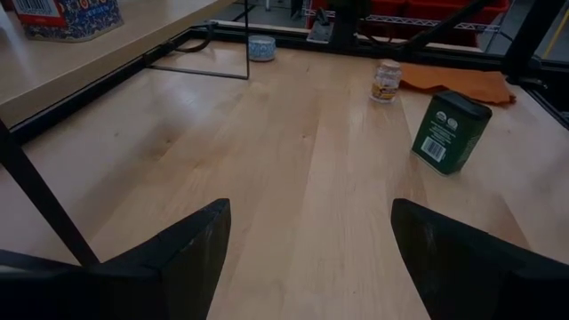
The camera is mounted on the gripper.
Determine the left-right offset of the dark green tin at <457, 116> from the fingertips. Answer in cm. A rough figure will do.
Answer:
right: 17 cm
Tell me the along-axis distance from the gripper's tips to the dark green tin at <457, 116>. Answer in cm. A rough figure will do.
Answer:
21 cm
